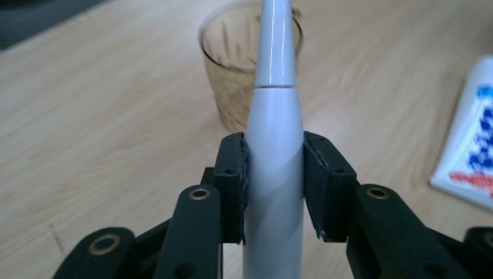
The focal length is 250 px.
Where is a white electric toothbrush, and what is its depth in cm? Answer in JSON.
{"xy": [274, 127], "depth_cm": 9.1}
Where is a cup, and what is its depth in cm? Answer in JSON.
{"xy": [230, 30], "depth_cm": 21.9}
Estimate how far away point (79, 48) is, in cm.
33.1
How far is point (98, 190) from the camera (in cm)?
23.7
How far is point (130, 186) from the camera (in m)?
0.237
